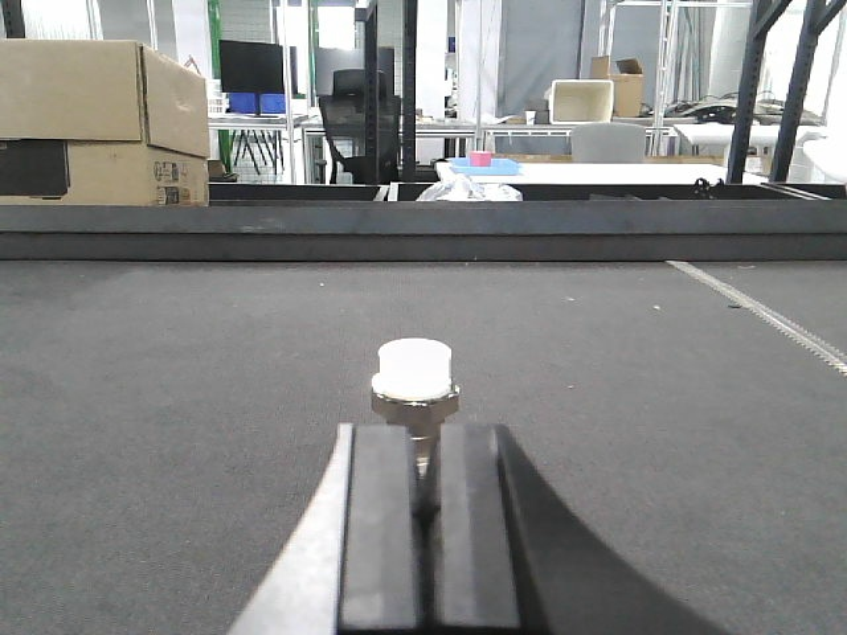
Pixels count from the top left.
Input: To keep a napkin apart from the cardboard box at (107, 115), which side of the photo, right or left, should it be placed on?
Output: right
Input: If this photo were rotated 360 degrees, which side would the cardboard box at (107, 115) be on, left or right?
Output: left
